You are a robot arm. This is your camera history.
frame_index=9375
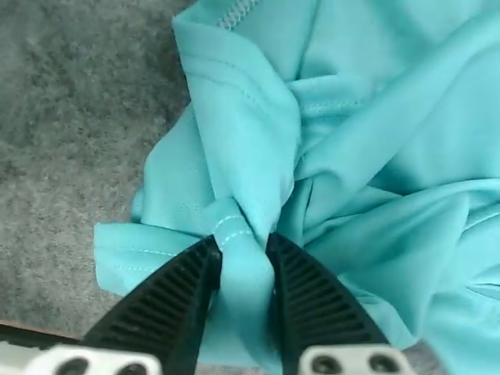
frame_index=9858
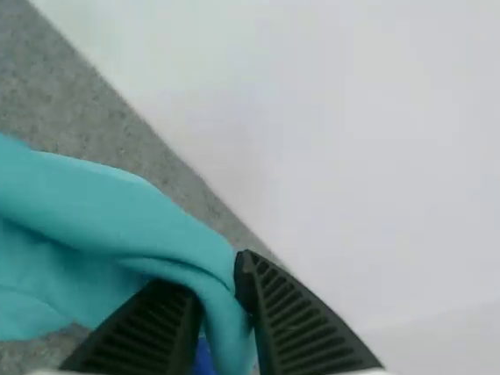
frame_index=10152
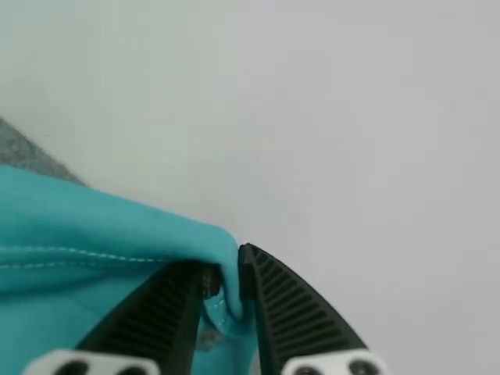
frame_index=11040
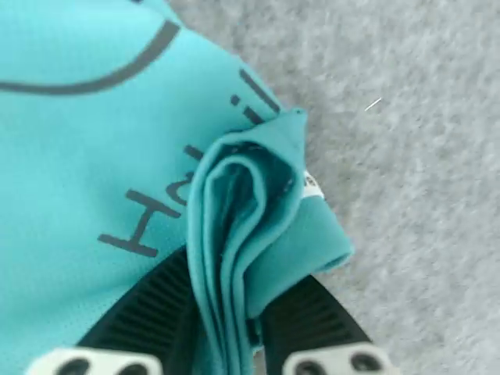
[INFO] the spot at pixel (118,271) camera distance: 12cm.
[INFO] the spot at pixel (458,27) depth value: 15cm.
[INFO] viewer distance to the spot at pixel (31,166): 10cm.
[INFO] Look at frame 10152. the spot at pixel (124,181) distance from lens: 35cm.
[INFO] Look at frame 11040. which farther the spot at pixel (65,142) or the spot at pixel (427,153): The spot at pixel (427,153).
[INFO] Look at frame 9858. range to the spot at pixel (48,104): 43cm.
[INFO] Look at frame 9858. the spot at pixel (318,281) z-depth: 62cm.
